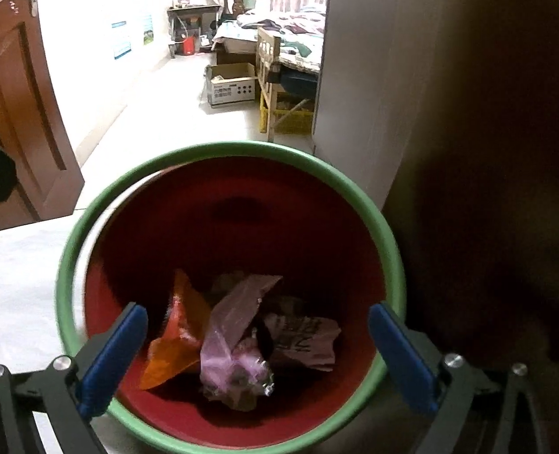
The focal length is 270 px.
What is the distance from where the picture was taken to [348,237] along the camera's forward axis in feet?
0.730

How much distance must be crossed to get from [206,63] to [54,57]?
2.059 metres

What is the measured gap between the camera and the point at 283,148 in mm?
210

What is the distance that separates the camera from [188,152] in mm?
213

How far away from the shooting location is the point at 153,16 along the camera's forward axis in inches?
76.97

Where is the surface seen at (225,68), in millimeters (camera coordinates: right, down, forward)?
(-324, -1016, 1512)

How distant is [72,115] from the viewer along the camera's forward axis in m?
0.966

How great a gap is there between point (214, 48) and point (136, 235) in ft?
5.751

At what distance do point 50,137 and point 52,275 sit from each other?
32.97 inches

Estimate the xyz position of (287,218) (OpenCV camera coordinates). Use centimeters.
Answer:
(0.7, -0.8, 25.9)

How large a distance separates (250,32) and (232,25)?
24.59 inches

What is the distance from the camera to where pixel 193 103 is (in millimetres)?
1616

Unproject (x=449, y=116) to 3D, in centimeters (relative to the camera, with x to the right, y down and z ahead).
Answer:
(10.3, -6.5, 12.9)

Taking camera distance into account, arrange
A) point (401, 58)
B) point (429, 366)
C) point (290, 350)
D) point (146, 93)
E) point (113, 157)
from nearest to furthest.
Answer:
point (429, 366)
point (290, 350)
point (401, 58)
point (113, 157)
point (146, 93)

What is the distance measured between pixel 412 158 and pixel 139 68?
247.4 centimetres

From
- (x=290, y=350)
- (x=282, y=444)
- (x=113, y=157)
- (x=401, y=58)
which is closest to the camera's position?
(x=282, y=444)

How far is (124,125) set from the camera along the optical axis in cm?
139.2

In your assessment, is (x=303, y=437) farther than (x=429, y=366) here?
Yes

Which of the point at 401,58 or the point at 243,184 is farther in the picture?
the point at 401,58

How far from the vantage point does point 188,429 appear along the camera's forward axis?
14.6cm

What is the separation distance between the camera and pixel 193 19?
8.890ft

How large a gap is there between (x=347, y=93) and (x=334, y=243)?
1.361 feet

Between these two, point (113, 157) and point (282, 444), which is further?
point (113, 157)
